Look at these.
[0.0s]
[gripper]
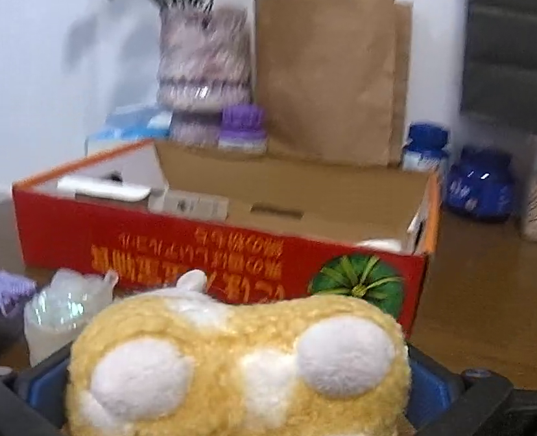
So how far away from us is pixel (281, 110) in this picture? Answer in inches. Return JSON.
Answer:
{"estimate_in": 24.7}
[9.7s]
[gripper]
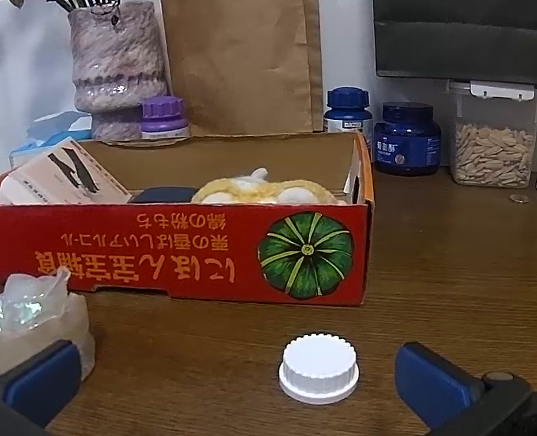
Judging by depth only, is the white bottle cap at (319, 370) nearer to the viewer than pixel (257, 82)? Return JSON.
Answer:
{"estimate": true}
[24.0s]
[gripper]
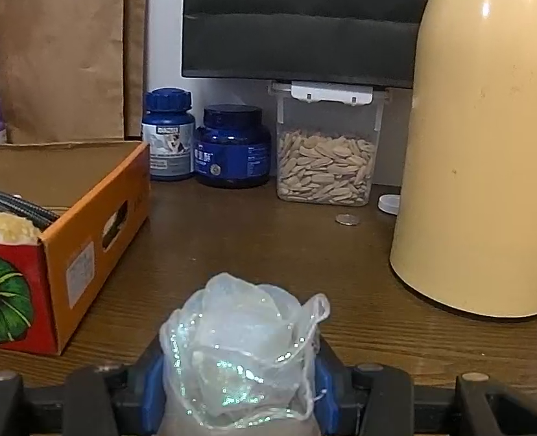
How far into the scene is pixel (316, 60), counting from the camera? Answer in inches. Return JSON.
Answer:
{"estimate_in": 16.8}
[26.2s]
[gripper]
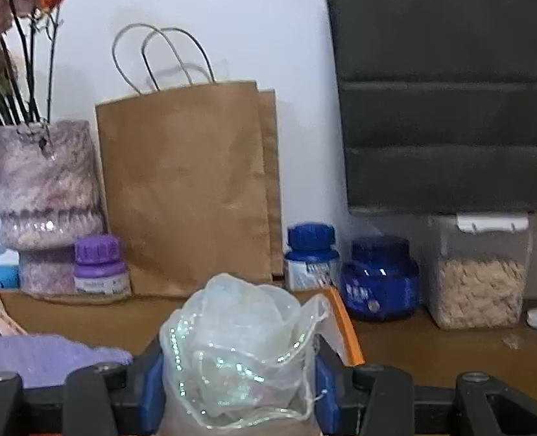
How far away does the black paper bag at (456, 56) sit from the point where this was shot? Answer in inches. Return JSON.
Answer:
{"estimate_in": 16.6}
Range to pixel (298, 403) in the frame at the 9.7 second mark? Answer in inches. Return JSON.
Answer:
{"estimate_in": 8.7}
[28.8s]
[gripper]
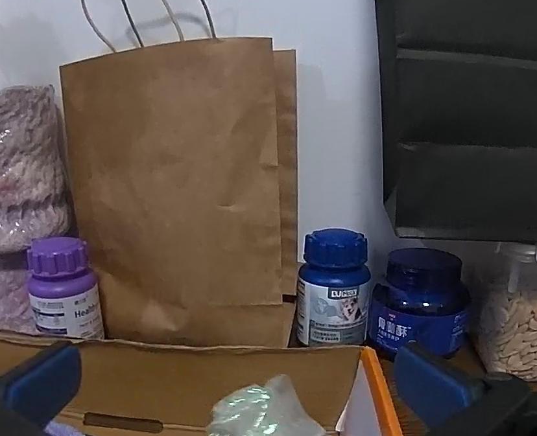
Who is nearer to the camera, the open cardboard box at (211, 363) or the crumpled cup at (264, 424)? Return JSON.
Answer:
{"estimate": "crumpled cup"}
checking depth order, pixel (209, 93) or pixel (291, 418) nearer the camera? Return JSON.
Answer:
{"estimate": "pixel (291, 418)"}
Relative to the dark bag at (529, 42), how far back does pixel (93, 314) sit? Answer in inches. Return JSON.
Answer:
{"estimate_in": 4.3}
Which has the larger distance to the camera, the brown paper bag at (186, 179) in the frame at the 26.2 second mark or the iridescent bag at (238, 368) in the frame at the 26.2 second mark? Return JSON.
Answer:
{"estimate": "brown paper bag"}
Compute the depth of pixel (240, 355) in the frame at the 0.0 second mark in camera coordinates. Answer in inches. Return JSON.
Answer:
{"estimate_in": 3.7}
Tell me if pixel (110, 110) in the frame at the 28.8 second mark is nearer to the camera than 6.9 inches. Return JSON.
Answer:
{"estimate": false}
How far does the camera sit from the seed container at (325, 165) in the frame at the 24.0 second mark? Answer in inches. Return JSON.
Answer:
{"estimate_in": 18.7}
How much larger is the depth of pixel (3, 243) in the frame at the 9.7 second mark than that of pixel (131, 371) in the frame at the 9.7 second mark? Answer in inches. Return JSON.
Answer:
{"estimate_in": 3.2}
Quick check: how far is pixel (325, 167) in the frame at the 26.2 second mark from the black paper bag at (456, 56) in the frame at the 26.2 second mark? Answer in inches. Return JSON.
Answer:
{"estimate_in": 8.2}
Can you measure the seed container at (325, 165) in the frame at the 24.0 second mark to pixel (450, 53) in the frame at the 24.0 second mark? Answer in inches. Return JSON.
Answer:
{"estimate_in": 8.5}
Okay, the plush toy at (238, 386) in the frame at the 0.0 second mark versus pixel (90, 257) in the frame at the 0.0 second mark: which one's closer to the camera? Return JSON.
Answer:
{"estimate": "plush toy at (238, 386) in the frame at the 0.0 second mark"}
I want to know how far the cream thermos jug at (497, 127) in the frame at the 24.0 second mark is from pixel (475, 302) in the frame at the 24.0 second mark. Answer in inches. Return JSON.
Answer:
{"estimate_in": 4.5}
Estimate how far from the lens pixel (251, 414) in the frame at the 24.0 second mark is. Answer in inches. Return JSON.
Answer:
{"estimate_in": 4.1}
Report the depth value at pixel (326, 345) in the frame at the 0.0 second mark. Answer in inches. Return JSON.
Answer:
{"estimate_in": 3.7}
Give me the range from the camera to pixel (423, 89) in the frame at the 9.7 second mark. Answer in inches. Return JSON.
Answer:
{"estimate_in": 23.8}
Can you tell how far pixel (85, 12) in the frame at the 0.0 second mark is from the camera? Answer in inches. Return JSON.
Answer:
{"estimate_in": 32.1}
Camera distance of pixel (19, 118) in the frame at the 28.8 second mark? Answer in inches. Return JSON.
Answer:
{"estimate_in": 14.5}
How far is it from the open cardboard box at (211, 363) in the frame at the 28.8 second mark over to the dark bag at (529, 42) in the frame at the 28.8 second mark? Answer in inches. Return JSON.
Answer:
{"estimate_in": 11.8}
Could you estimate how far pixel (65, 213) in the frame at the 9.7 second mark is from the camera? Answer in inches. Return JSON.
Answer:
{"estimate_in": 12.0}
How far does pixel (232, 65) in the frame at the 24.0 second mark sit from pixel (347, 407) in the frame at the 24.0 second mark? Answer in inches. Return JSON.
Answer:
{"estimate_in": 15.5}
